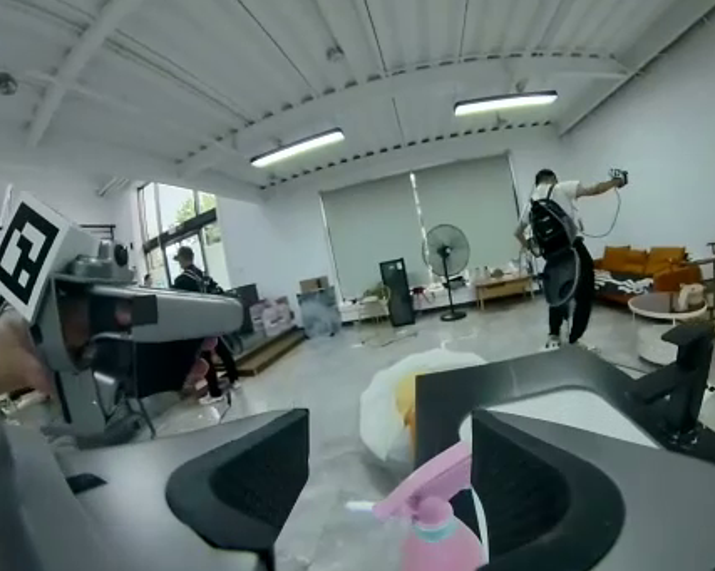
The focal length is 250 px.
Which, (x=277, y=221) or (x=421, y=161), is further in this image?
(x=277, y=221)

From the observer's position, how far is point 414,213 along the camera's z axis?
13.304ft

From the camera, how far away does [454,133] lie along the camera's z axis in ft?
11.177

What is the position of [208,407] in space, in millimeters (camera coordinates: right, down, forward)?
(-1533, 1216, 2297)

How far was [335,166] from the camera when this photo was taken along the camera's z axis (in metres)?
4.185

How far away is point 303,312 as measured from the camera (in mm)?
4284

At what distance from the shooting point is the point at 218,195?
142.23 inches

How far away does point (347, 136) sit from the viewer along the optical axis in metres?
3.212

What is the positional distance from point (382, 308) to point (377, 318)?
25.1cm

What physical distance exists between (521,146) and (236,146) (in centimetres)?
414.6

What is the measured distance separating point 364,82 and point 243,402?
3.342m

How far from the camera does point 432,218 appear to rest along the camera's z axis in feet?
13.170

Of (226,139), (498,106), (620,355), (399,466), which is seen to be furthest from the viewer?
(226,139)

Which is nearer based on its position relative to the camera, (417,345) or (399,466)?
(399,466)

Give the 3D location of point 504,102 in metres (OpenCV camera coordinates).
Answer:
(1.445, -1.899, 1.974)

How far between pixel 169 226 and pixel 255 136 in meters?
4.869

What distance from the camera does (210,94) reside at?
1851 millimetres

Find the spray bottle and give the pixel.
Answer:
(441,561)
